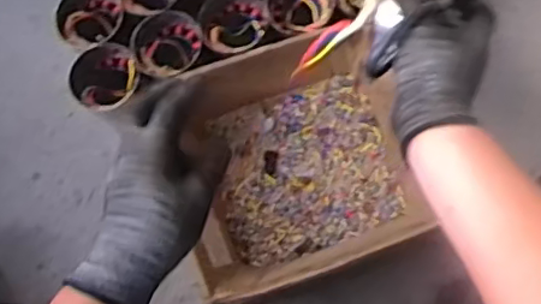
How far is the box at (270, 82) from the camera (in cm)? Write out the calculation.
Endpoints: (257, 48), (328, 274)
Physical size: about 30.5 cm
Size in pixels = sqrt((328 - 257)^2 + (274 - 48)^2) = 237 px
Focal length: about 680 px
Depth = focal length * physical size / size in pixels = 680 * 30.5 / 237 = 87.5 cm
